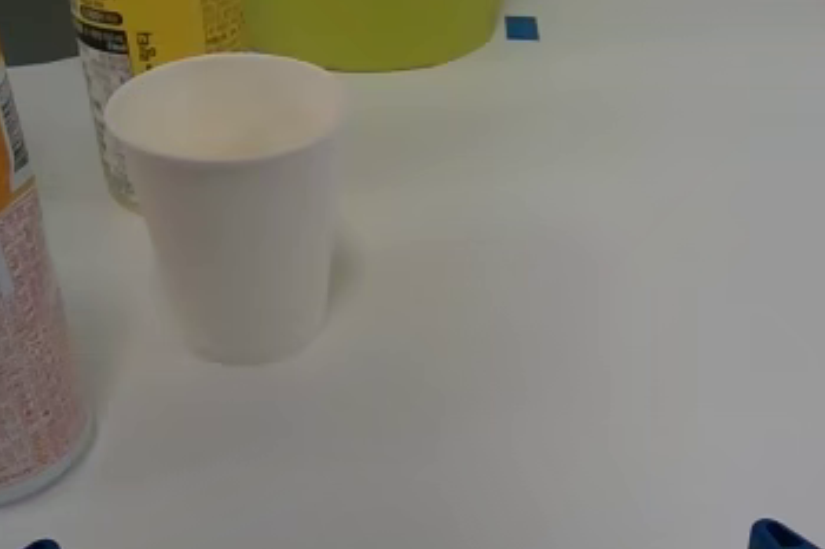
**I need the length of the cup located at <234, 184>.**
9.8 cm.

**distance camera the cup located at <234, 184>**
I'd estimate 25.2 cm.

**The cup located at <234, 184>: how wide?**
Close to 5.7 cm.

